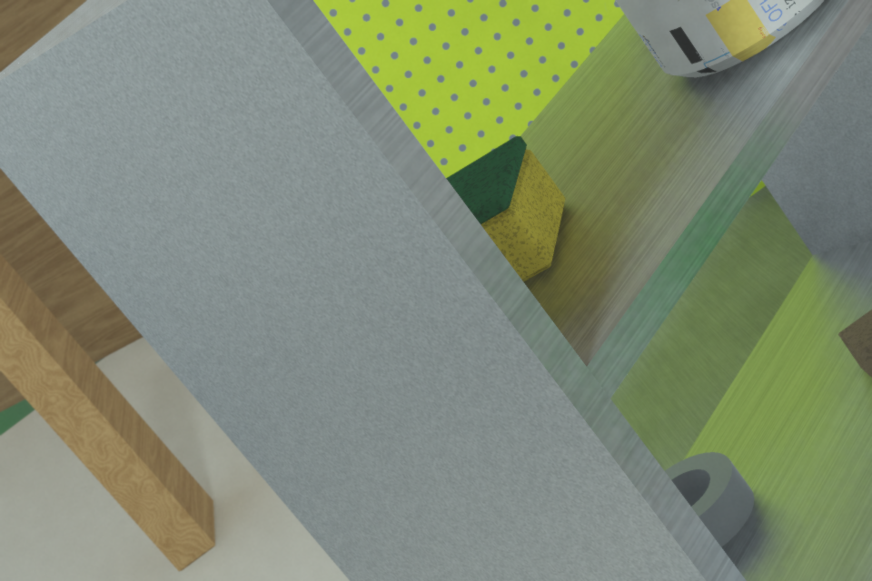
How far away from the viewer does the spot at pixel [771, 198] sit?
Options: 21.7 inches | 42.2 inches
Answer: 42.2 inches
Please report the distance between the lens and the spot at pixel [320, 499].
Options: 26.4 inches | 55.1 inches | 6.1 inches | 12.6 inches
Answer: 26.4 inches
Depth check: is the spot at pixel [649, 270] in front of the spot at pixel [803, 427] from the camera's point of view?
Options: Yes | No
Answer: Yes
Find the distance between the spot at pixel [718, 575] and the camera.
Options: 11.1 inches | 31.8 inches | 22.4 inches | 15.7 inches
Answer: 22.4 inches
